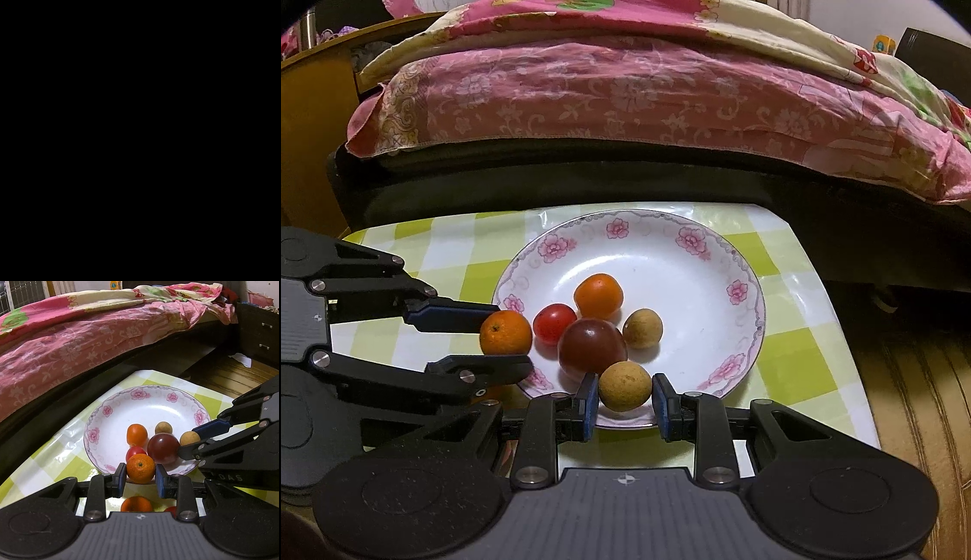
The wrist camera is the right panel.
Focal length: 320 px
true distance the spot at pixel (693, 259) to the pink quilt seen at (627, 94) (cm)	16.8
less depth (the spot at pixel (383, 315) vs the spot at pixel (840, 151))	spot at pixel (383, 315)
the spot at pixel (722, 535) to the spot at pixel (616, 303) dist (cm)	18.0
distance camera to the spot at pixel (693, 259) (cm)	25.2
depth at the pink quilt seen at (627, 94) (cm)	25.3
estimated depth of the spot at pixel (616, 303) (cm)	21.3
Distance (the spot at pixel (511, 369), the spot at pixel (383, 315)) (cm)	7.3
